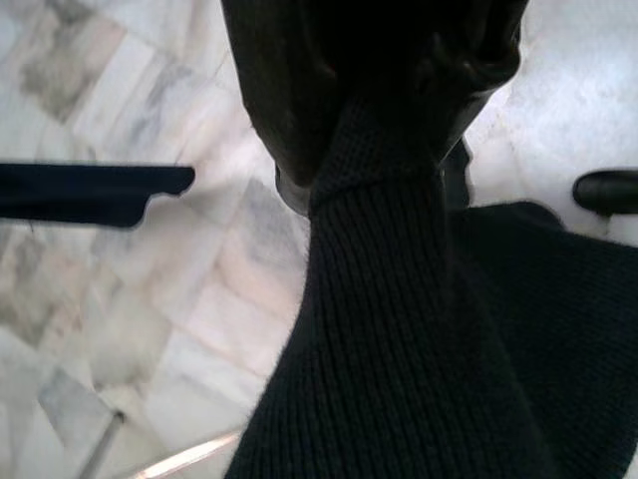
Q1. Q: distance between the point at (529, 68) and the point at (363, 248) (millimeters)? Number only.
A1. 749

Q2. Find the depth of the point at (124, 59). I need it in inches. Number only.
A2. 38.1

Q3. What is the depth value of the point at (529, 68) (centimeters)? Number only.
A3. 65.5

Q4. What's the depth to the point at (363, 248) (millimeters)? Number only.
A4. 56

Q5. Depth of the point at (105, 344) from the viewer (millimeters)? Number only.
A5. 1021

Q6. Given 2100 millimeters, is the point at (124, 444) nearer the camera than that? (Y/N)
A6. Y

